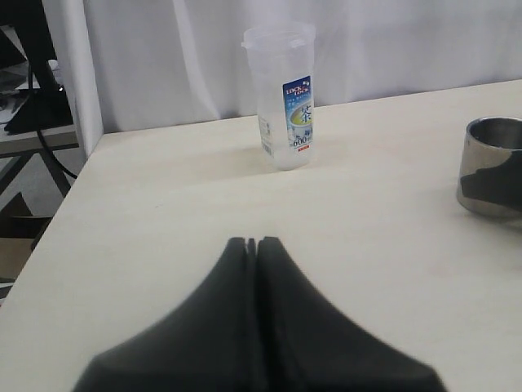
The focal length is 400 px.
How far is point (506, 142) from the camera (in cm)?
41.3
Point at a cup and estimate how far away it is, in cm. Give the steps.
Pixel: (494, 139)
Endpoints: (489, 118), (489, 216)
Apparent span = 216 - 118 = 98 px
True span ≈ 10.1 cm
Distance from the camera = focal length * true span / apparent span = 400 * 10.1 / 98 = 41.2 cm
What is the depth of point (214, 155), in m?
0.583
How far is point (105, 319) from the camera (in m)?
0.353
